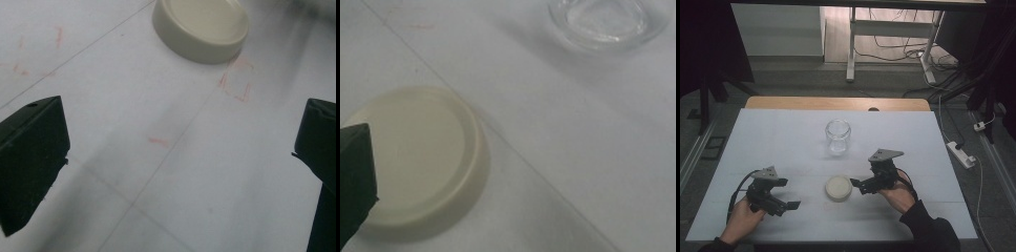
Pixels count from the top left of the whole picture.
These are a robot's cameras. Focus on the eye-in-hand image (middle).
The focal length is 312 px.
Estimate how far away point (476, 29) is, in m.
0.23
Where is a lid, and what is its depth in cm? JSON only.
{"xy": [419, 159], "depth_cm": 15.5}
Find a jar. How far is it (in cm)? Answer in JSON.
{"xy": [615, 3], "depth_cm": 23.9}
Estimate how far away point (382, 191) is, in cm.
14.6
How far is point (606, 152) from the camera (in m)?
0.17
